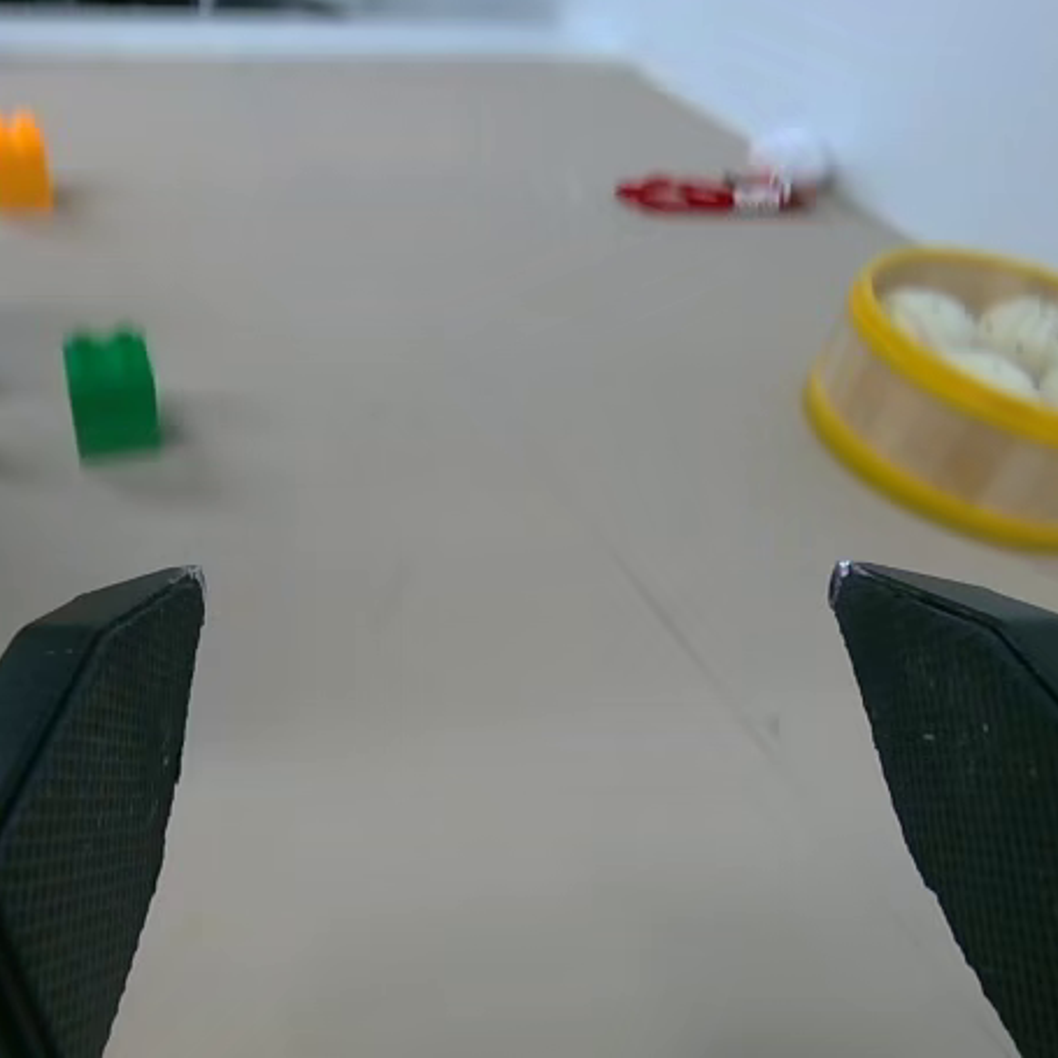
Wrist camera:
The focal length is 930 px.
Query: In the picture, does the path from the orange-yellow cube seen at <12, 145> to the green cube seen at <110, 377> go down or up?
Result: Down
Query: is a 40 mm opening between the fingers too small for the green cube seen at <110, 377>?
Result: No
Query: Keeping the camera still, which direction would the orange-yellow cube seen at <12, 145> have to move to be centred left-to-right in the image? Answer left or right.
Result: Right
